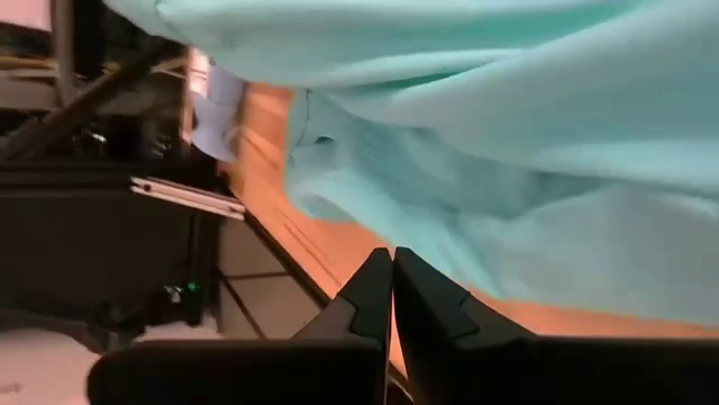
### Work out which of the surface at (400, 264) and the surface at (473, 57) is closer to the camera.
The surface at (400, 264).

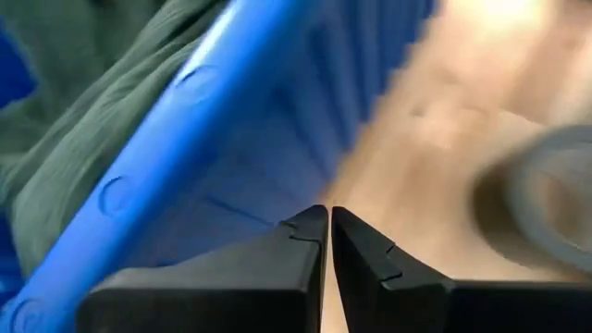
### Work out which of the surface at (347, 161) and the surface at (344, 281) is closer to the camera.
The surface at (344, 281).

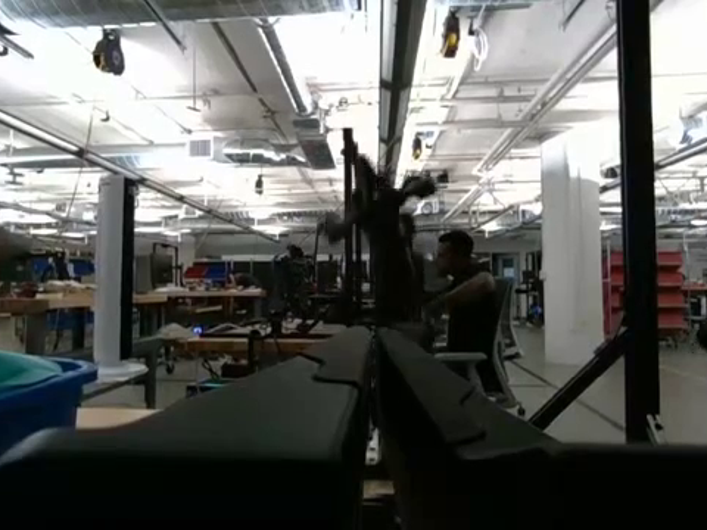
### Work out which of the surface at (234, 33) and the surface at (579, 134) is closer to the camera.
The surface at (234, 33).

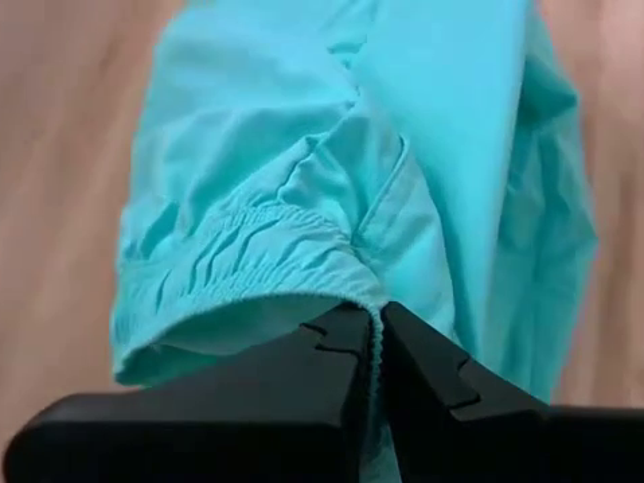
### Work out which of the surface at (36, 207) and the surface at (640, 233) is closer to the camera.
The surface at (36, 207).

